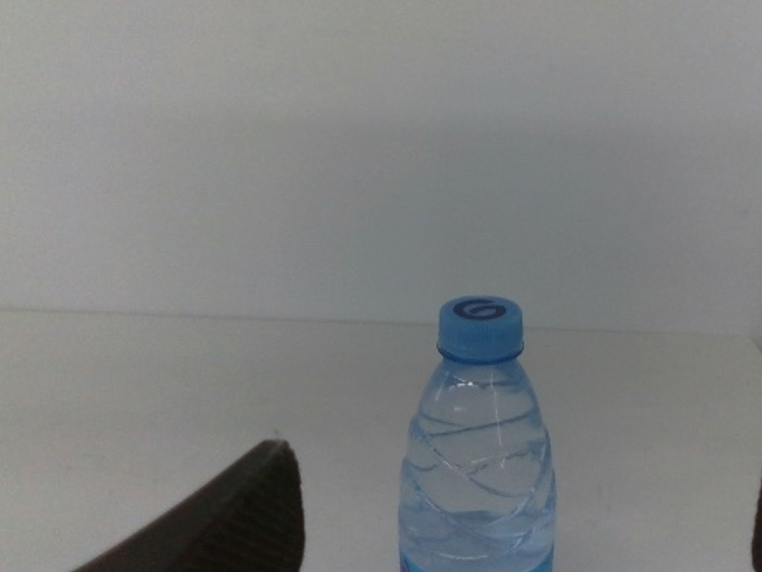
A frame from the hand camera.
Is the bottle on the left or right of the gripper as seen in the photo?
left
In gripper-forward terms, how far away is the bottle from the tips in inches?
4.9
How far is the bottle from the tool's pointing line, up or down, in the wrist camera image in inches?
down: 4.6
